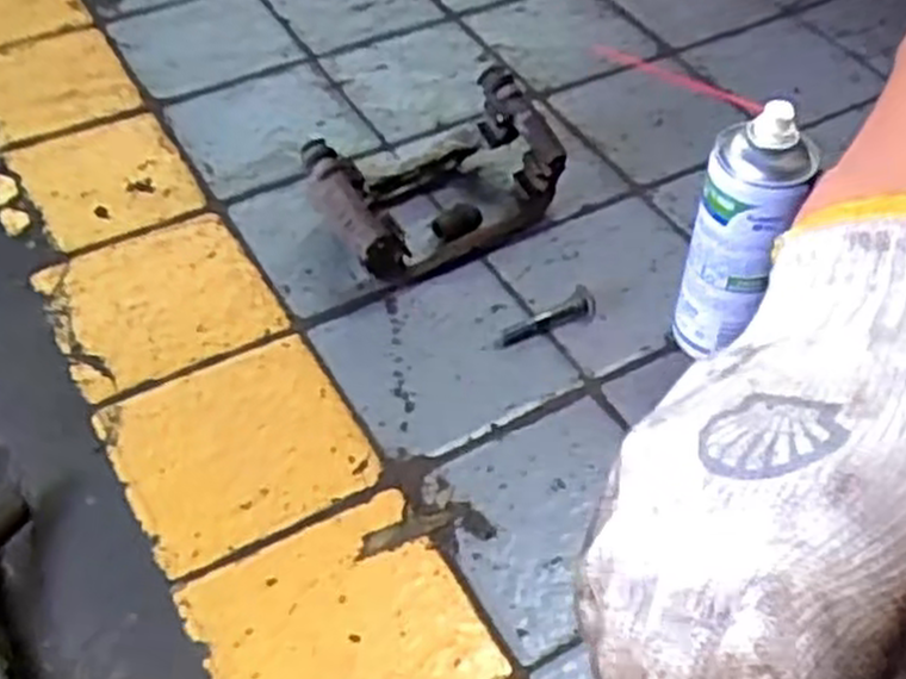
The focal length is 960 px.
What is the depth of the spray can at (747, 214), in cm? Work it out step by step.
Opposite edges: (791, 101), (681, 349)
Real size ~ 17.7 cm
Apparent size = sqrt((791 - 681)**2 + (349 - 101)**2) = 271 px
Depth = focal length * real size / apparent size = 960 * 17.7 / 271 = 62.7 cm
